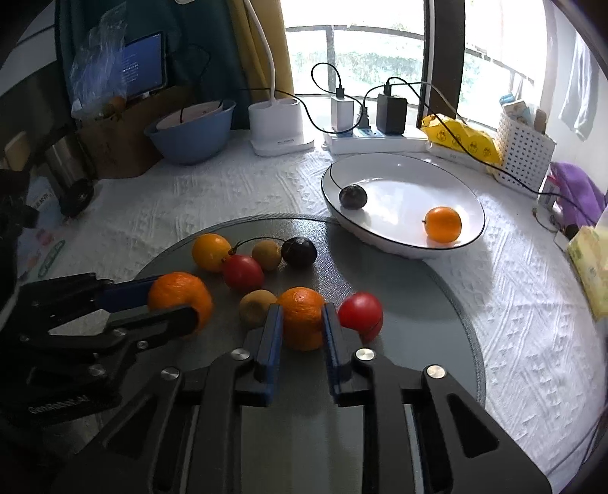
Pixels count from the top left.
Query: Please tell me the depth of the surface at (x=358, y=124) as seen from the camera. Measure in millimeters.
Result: 321mm
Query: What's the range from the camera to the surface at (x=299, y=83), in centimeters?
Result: 156.0cm
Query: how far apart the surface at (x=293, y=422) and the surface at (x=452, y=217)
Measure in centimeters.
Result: 19.9cm
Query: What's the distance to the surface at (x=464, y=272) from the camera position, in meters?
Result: 0.175m
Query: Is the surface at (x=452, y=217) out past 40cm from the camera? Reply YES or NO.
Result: NO
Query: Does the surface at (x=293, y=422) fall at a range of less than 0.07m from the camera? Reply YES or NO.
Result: NO
